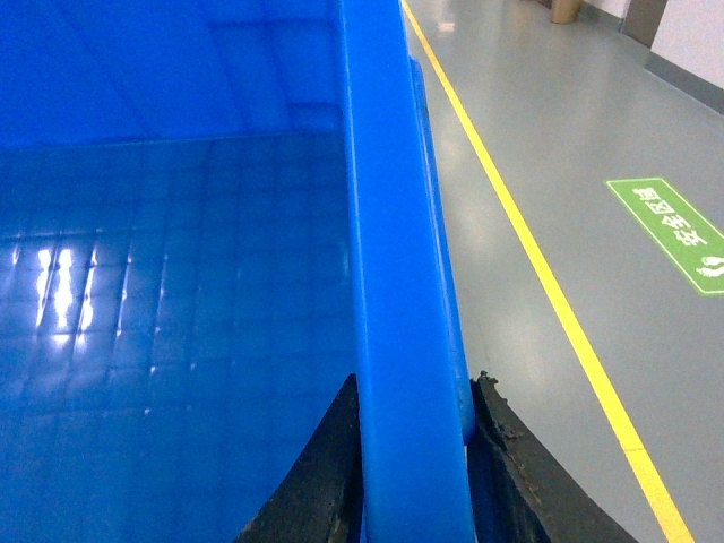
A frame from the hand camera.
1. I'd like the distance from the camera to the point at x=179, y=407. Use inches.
That's 8.8in.
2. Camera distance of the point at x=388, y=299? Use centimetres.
Roughly 7.8cm.
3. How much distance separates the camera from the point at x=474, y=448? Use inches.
It's roughly 3.0in from the lens.
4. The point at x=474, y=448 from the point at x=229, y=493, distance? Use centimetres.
I get 17.3cm.
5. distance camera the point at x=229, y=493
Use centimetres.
It's roughly 20.9cm from the lens.
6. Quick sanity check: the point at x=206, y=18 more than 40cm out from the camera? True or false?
False
